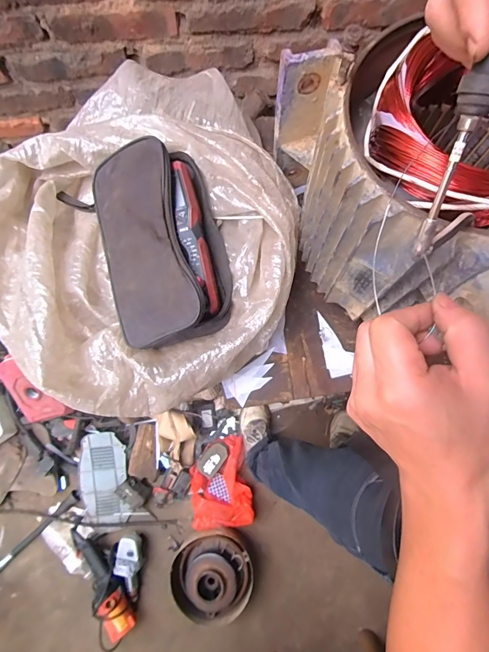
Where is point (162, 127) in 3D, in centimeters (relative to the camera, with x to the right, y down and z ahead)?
(-10.7, -25.8, 45.6)

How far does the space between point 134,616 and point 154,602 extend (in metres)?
0.07

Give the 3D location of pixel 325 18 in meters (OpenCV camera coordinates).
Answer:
(0.150, -0.568, 0.649)

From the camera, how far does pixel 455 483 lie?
211 millimetres

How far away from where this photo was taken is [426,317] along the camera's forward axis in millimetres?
223

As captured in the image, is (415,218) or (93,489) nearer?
(415,218)

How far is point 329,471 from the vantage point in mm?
589

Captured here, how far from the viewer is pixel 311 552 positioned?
1.23m

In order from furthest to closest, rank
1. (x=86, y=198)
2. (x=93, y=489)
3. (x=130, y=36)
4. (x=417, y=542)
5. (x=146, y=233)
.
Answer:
(x=93, y=489)
(x=130, y=36)
(x=86, y=198)
(x=146, y=233)
(x=417, y=542)

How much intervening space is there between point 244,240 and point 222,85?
10.69 inches

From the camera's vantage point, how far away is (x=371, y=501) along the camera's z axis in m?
0.47

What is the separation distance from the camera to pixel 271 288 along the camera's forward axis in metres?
0.40

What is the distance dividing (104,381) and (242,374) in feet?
0.62

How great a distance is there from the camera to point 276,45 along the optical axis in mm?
688

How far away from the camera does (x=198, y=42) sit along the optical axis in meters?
0.67

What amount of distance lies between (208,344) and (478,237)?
0.28 meters

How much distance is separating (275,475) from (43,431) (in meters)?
0.83

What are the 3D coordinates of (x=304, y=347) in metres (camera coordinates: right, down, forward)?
(0.088, 0.031, 0.519)

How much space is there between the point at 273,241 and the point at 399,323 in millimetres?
237

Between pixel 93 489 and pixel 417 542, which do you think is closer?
pixel 417 542

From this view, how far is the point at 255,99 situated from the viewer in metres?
0.74

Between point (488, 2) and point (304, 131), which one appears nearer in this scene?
point (488, 2)

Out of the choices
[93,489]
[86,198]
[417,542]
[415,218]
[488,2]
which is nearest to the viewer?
[488,2]
